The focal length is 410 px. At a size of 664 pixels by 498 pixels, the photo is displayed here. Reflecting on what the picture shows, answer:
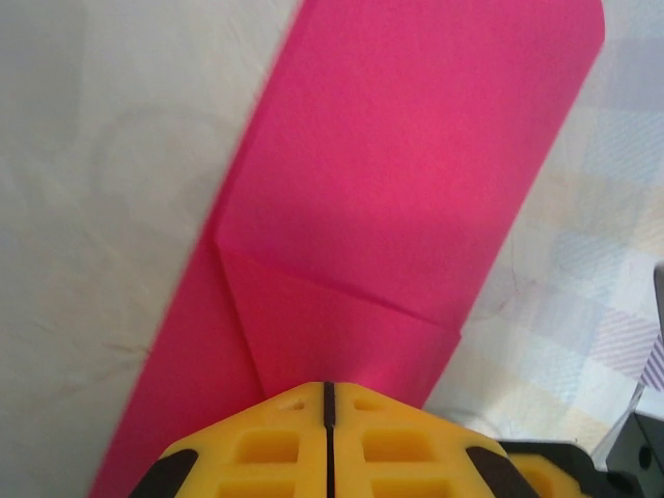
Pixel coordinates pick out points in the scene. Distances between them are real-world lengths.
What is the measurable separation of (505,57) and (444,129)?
28 millimetres

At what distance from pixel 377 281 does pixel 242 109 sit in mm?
51

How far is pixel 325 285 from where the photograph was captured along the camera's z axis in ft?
0.280

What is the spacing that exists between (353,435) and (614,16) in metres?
0.157

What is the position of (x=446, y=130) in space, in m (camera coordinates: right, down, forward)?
(0.028, -0.028, 0.096)

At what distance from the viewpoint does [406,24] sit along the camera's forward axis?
3.05 inches

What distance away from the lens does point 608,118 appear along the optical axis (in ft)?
0.527

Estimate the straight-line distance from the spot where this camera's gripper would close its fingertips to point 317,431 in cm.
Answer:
2.5

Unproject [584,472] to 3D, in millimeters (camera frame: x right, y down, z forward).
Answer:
(71, 61, 110)

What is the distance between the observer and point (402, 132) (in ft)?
0.282

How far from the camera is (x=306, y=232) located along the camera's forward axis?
7.8 centimetres

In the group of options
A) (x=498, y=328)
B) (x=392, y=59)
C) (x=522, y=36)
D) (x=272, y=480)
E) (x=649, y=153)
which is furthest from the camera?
(x=649, y=153)

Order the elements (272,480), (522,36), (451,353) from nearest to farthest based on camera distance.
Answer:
1. (272,480)
2. (522,36)
3. (451,353)

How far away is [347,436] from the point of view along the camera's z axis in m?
0.066

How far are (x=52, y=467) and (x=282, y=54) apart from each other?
0.236 feet

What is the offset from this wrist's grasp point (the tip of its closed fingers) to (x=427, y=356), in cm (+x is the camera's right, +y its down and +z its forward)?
(3.0, -0.3, 3.1)

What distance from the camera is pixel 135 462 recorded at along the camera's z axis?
70mm

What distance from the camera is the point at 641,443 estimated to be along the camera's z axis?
4.76 inches

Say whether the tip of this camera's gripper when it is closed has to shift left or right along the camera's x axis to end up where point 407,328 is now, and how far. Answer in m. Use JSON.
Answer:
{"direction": "right", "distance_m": 0.021}

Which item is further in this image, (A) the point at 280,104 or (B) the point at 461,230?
(B) the point at 461,230

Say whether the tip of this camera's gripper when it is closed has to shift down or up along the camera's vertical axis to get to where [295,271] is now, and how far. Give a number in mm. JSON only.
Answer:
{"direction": "up", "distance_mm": 31}

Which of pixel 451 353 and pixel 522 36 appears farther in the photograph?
pixel 451 353

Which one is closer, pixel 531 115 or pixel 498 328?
pixel 531 115

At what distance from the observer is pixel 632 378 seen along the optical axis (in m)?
0.462

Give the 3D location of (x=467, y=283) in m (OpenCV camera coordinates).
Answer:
(0.044, 0.010, 0.126)
